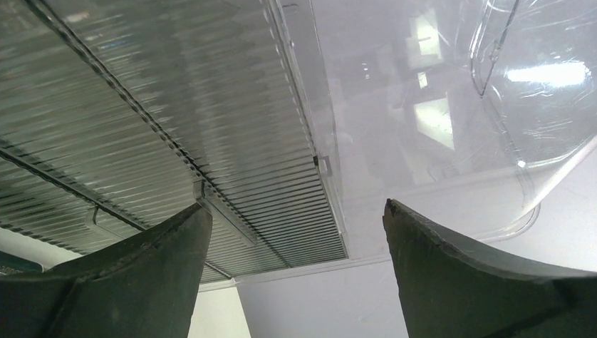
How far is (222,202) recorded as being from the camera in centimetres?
14.6

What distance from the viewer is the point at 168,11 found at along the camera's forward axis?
72 mm

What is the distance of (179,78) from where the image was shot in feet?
0.29

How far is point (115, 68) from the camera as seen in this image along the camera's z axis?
3.26 inches

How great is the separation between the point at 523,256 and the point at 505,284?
48.2 centimetres

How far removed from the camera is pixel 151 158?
4.54 inches

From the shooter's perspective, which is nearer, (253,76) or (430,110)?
(253,76)

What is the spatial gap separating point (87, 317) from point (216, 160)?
0.222 ft

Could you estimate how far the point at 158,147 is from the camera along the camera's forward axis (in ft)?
0.36

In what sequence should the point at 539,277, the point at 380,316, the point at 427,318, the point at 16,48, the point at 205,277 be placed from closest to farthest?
the point at 539,277
the point at 16,48
the point at 427,318
the point at 205,277
the point at 380,316

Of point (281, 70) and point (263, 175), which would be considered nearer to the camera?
point (281, 70)

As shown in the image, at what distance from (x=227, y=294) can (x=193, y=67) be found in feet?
1.09

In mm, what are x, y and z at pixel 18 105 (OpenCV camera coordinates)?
(-82, -18, 89)

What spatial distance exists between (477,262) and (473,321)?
0.54 inches

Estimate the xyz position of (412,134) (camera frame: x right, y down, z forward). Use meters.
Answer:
(0.158, -0.048, 0.425)

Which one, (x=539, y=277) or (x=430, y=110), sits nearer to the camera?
(x=539, y=277)

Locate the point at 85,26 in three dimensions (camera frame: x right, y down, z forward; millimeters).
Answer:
(-51, -34, 73)

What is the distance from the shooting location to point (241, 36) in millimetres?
79

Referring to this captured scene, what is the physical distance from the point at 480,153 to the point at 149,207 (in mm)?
423

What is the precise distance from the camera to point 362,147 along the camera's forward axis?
436 millimetres

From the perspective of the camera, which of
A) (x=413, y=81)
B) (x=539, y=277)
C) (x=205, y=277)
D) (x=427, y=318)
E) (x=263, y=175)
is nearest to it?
(x=539, y=277)

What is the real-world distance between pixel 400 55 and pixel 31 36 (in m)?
0.40

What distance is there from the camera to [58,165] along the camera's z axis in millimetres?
113
